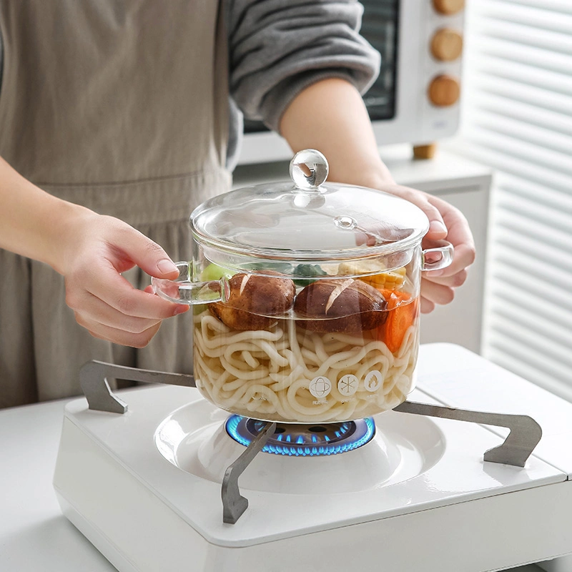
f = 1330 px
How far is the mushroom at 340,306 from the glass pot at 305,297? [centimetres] 2.4
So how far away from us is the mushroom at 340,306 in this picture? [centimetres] 89.4
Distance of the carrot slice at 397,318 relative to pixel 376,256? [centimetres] 5.0
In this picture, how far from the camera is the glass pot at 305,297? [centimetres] 89.6
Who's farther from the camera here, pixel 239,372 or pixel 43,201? pixel 43,201
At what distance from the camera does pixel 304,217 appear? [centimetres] 91.0
